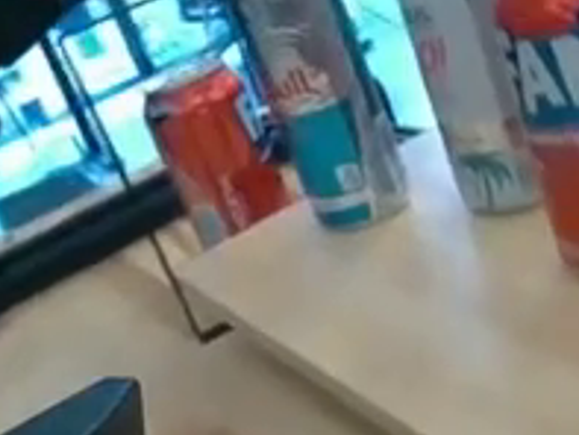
how far away is the surface at 365,277 from the camera in this shot
Round it.

44 cm

Need the camera-distance difference: the surface at 310,227 minus the surface at 345,389. Round it.

15 cm

How far does the surface at 89,339 lie from the point of view of this shot? Round it.

60 cm

what is distance of the surface at 133,354 to the camera
Round it.

56 cm

Estimate the camera's range to the surface at 556,213. Round it.

36 cm

